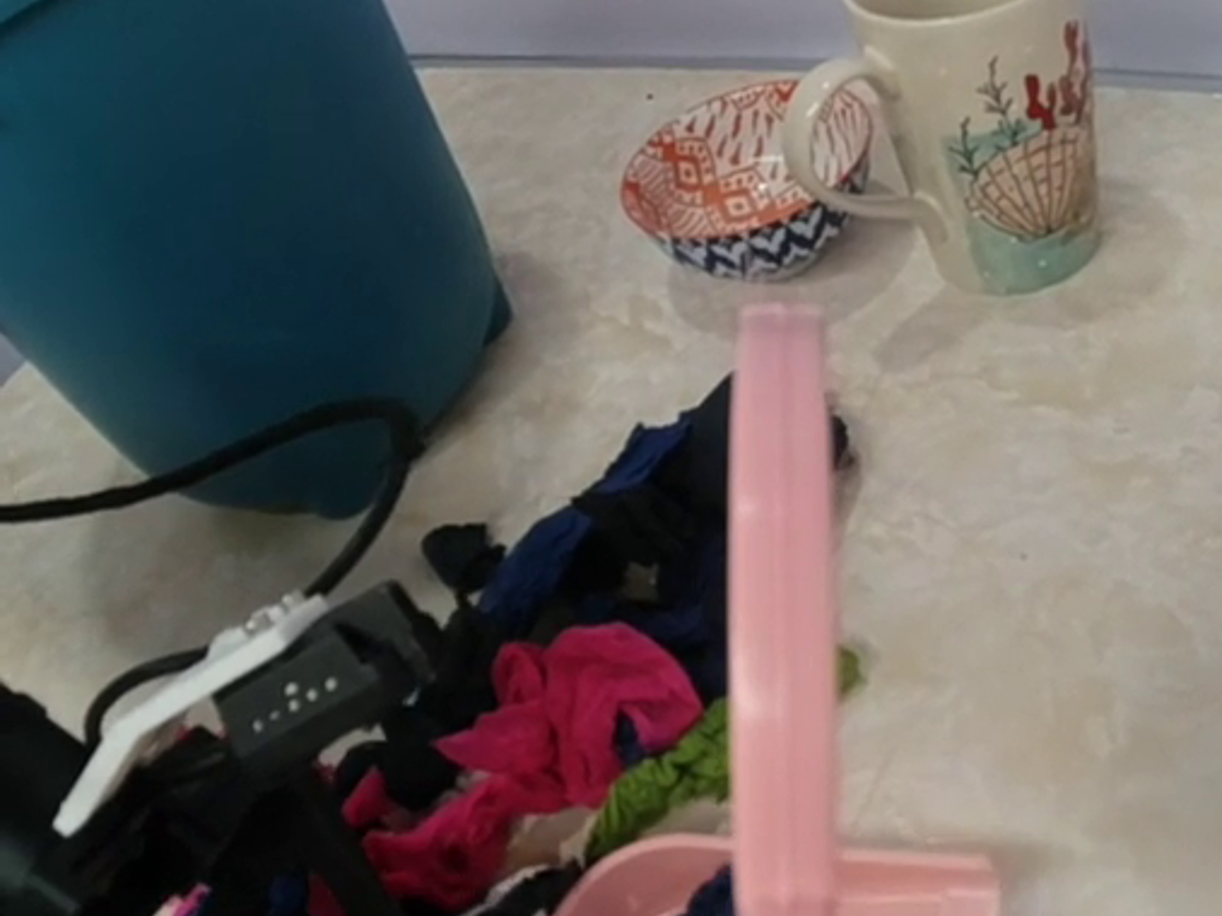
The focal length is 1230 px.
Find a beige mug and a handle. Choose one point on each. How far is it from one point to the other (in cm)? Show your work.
Beige mug: pixel (1003, 44), depth ≈ 42.1 cm
Handle: pixel (779, 423), depth ≈ 14.0 cm
Gap across the image ≈ 15.6 cm
Depth gap = 42.1 − 14.0 = 28.1 cm
Total distance = √(gap across the image² + depth gap²) = √(15.6² + 28.1²) = 32.1 cm
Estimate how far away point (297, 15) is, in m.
0.423
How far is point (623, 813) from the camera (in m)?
0.366
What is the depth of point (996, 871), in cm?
34.6
